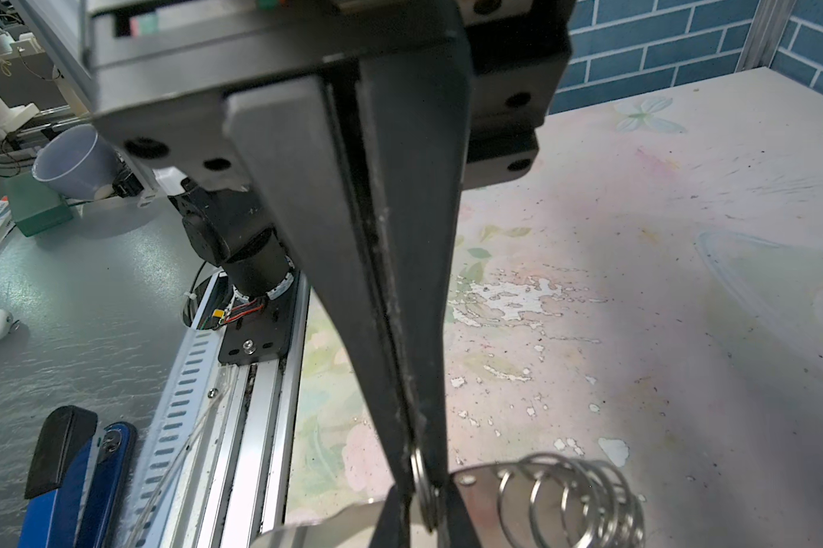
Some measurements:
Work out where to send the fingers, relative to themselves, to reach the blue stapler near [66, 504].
left 25.8 cm, down 18.5 cm, forward 12.5 cm

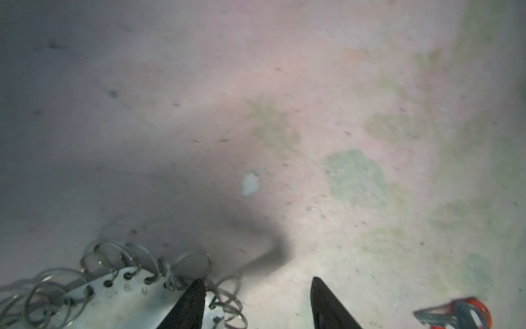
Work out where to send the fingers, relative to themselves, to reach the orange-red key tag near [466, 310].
right 16.3 cm, down 6.3 cm, forward 2.1 cm

